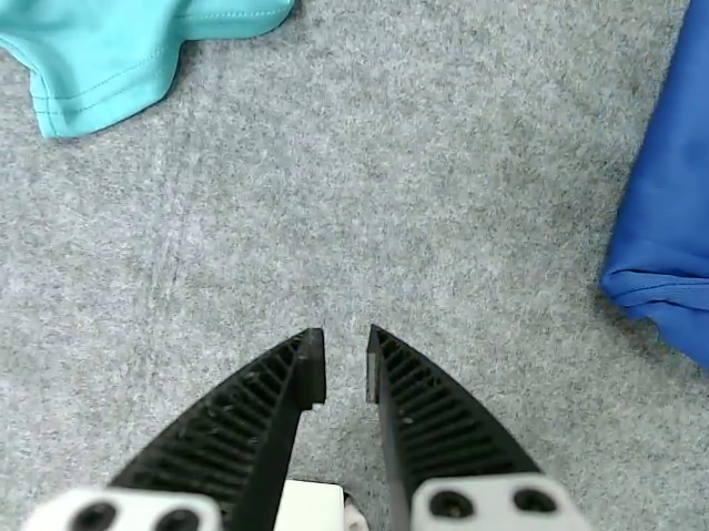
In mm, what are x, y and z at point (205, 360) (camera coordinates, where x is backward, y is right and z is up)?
(-268, -79, -51)

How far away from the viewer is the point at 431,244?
25.9 centimetres

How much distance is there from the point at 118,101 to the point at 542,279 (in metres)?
0.23

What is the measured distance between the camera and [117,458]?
27.8 centimetres

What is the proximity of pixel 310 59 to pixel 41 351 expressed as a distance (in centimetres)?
20.6

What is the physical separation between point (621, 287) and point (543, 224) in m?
0.05

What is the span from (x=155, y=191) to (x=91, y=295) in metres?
0.07

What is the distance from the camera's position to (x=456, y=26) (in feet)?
0.79

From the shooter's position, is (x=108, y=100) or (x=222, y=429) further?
(x=108, y=100)

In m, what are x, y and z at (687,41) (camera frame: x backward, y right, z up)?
(-0.237, 0.155, 0.105)

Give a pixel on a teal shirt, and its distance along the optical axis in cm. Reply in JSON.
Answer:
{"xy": [100, 44], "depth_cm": 22.5}

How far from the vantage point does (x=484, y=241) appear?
259 mm

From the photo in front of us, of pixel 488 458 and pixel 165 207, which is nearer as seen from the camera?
pixel 488 458

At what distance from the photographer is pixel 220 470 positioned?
81mm

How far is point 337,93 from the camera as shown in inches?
9.58

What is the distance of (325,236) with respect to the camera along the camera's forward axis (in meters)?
0.26

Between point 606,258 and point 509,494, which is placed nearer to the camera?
point 509,494

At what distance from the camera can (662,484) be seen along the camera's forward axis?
11.30 inches
